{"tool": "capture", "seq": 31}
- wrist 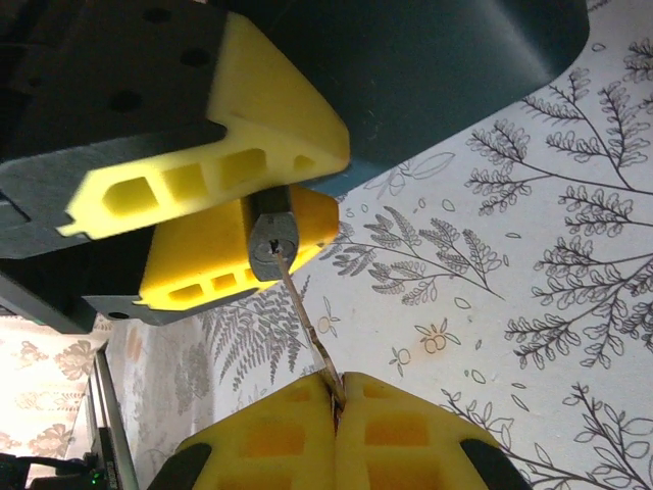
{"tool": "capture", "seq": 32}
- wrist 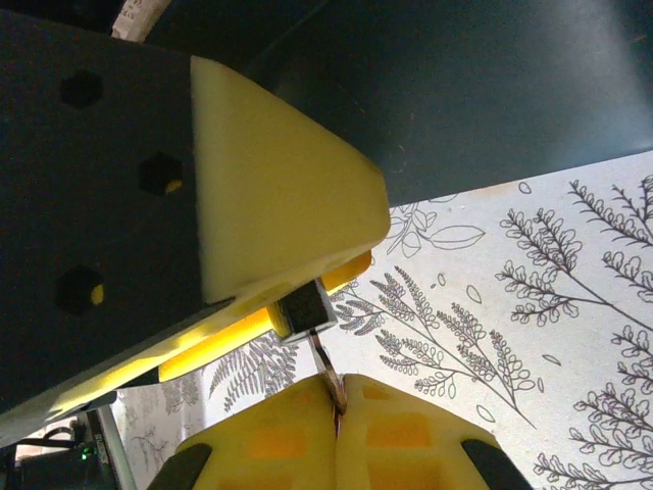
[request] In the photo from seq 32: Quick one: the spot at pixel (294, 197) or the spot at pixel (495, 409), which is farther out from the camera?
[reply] The spot at pixel (495, 409)
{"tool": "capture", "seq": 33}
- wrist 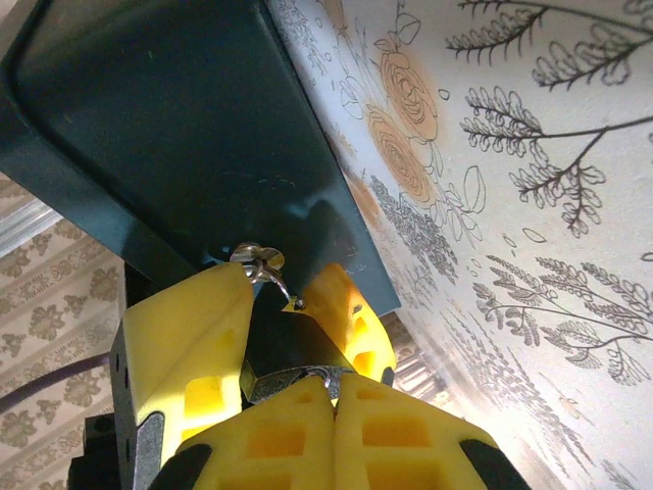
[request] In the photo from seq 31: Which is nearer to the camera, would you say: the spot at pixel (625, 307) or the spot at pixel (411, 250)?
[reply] The spot at pixel (625, 307)
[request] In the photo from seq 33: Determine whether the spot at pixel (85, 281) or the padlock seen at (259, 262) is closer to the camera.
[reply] The padlock seen at (259, 262)
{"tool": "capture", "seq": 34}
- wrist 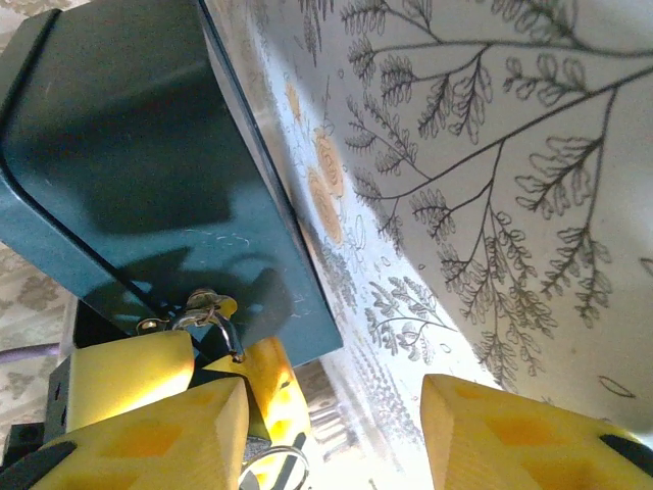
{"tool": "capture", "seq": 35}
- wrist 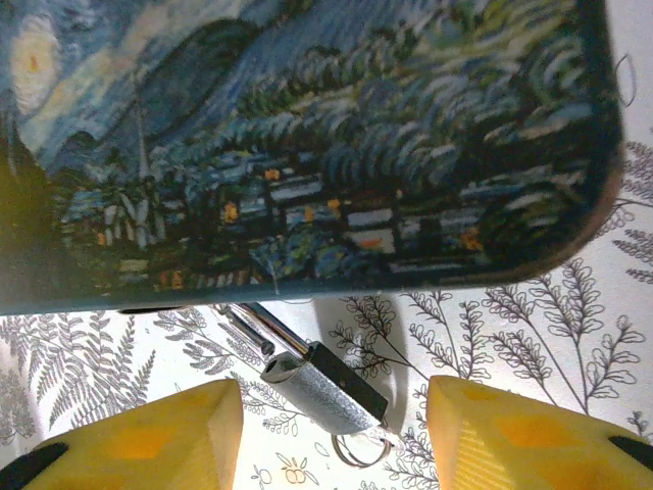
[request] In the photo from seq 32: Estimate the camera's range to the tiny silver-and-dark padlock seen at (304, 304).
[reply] 7.3 centimetres
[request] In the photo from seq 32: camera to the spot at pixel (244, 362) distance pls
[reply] 23.0 centimetres
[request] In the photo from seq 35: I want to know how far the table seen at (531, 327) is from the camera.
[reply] 11.1 centimetres
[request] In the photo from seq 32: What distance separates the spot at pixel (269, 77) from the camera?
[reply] 7.5 centimetres
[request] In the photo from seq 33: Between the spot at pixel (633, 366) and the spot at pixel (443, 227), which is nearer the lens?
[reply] The spot at pixel (633, 366)
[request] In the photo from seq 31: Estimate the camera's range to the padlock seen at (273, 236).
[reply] 9.7 centimetres
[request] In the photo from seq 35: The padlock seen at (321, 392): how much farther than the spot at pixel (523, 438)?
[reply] 4.5 centimetres
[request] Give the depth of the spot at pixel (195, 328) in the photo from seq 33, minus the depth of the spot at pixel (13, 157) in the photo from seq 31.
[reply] 3.2 centimetres
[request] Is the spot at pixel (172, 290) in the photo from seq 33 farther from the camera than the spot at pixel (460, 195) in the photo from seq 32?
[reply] No
